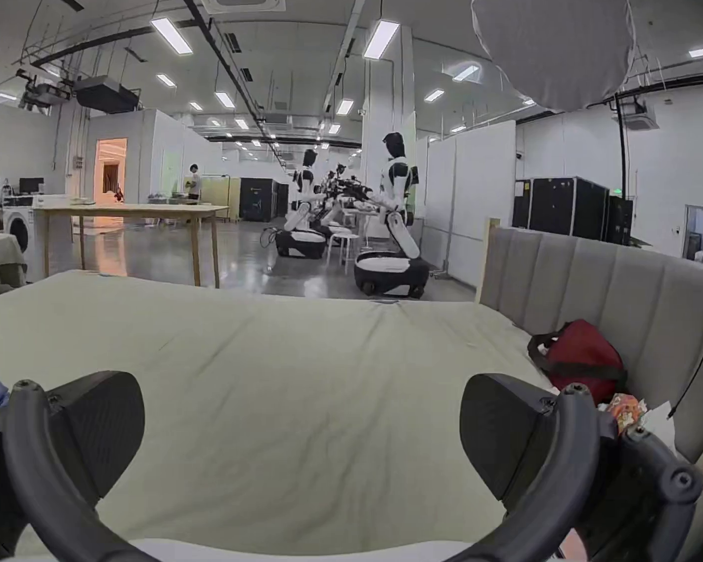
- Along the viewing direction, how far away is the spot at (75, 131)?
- Around 401.2cm.
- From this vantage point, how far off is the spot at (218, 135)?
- Roughly 632.8cm from the viewpoint.
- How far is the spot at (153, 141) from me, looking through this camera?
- Roughly 510.7cm.
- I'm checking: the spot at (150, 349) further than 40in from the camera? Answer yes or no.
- no
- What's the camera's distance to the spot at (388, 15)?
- I'd estimate 405.6cm.
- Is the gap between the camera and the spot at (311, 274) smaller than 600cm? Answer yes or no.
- yes
